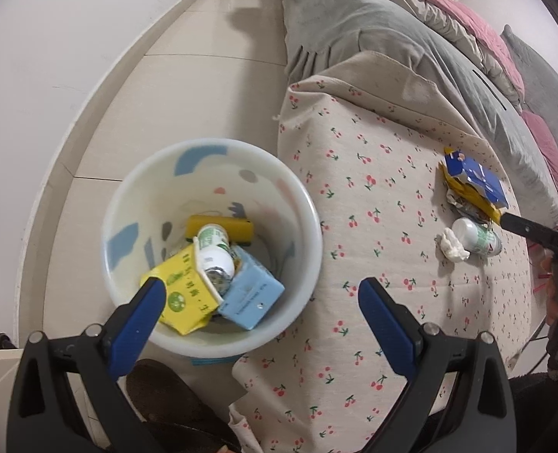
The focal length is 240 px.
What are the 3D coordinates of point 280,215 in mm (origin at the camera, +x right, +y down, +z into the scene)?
(2, -11, 247)

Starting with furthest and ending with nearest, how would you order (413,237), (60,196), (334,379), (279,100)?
(279,100) → (60,196) → (413,237) → (334,379)

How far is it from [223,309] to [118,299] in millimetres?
84

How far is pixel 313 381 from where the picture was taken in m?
0.153

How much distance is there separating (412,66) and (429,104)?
0.056 m

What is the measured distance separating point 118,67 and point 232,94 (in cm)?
40.3

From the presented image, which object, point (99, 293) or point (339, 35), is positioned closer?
point (339, 35)

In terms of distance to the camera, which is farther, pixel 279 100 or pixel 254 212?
pixel 279 100

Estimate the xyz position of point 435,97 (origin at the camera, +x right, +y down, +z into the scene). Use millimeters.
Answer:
(206, -161, 220)

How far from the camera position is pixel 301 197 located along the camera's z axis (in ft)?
0.640

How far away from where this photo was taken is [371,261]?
19.2cm

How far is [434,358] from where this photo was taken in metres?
0.053

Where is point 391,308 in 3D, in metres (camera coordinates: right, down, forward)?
(0.045, 0.032, 0.082)

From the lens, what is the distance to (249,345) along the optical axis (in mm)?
154

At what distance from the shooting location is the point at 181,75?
2.029 feet

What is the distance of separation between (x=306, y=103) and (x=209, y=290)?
9.27 inches

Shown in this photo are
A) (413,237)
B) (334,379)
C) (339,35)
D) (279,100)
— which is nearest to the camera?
(334,379)

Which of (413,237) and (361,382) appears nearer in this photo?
(361,382)

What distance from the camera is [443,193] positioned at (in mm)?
258

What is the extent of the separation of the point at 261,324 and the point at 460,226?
24.7 cm

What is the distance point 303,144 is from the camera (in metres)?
0.249

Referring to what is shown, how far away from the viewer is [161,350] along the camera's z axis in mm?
376

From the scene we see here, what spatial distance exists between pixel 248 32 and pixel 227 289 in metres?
1.141
